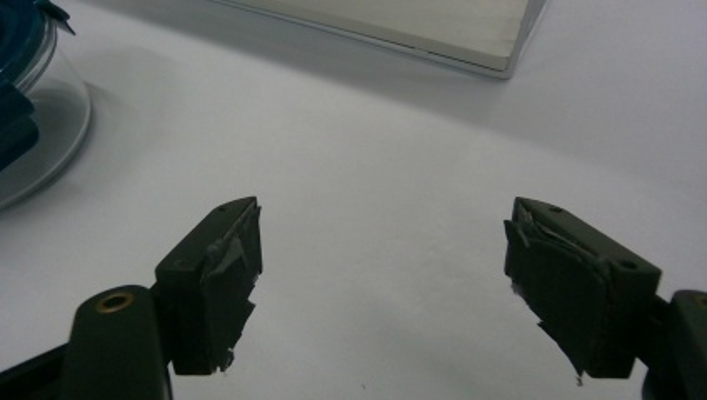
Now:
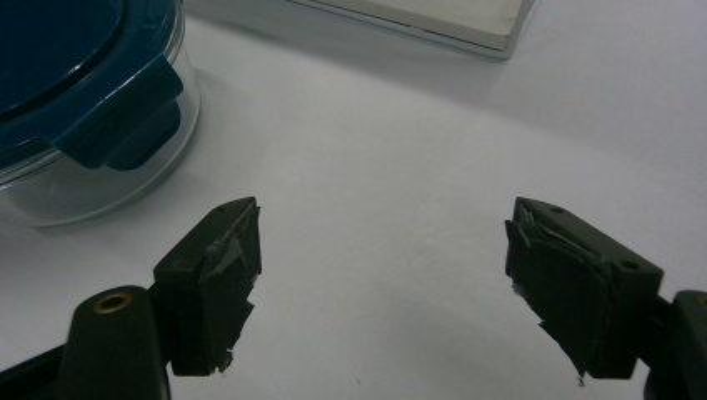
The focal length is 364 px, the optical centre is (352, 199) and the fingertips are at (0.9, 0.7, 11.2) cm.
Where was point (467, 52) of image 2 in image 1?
[469, 72]
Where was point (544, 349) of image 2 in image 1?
[541, 355]
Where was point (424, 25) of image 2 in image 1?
[427, 47]
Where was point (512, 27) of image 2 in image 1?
[512, 49]
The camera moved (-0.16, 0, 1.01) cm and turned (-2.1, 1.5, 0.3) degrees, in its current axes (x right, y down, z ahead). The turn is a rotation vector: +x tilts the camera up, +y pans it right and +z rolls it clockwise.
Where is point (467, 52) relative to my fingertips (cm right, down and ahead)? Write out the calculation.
Same point in image 1: (469, 72)
Lens distortion: small
Without the rotation = (469, 72) rotated by (2.1, -1.5, -0.3) degrees = (459, 57)
Disparity in x = 459 − 467 = -8 px, too small to triangulate
Estimated depth ≈ 22.3 cm
Right of the camera = (x − centre x) × depth ÷ focal length = (467 − 352) × 22.3 ÷ 364 = 7.0 cm
Down from the camera = (y − centre y) × depth ÷ focal length = (52 − 199) × 22.3 ÷ 364 = -9.0 cm
Offset = (right, down, depth) − fingertips = (7.0, -9.0, 22.3) − (0.9, 0.7, 11.2) = (6.1, -9.7, 11.1) cm
If I closed now, would that point be between the fingertips? no
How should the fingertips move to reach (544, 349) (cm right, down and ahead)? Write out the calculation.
Same point in image 1: (541, 355)
Lens distortion: small
Without the rotation = (541, 355) rotated by (2.1, -1.5, -0.3) degrees = (527, 337)
Disparity in x = 527 − 544 = -17 px
Pixels from centre = 527 − 352 = 175 px
Depth = (focal length × move right − pixels from centre × move ahead) ÷ disparity = (364 × (-0.16) − 175 × 1.01) ÷ (-17) = (-58.24 − 176.75) ÷ (-17) = -234.99 ÷ (-17) = 13.8 cm
Right of the camera = (x − centre x) × depth ÷ focal length = (544 − 352) × 13.8 ÷ 364 = 7.3 cm
Down from the camera = (y − centre y) × depth ÷ focal length = (349 − 199) × 13.8 ÷ 364 = 5.7 cm
Offset = (right, down, depth) − fingertips = (7.3, 5.7, 13.8) − (0.9, 0.7, 11.2) = (6.4, 5.0, 2.6) cm
If I closed now, would that point be between the fingertips? no
